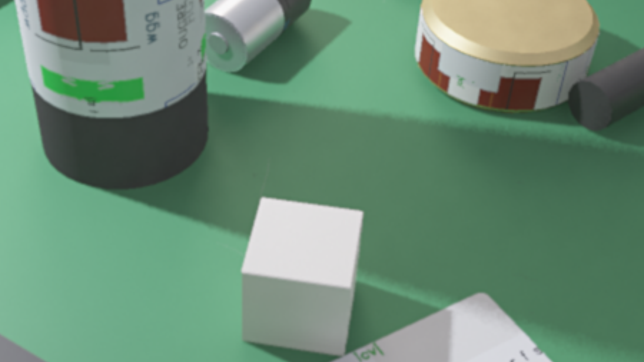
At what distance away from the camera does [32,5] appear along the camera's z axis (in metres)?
0.36

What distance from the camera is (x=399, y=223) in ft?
1.35

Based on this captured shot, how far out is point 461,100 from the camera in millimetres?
469

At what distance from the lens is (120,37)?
366 mm

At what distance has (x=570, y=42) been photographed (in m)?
0.46
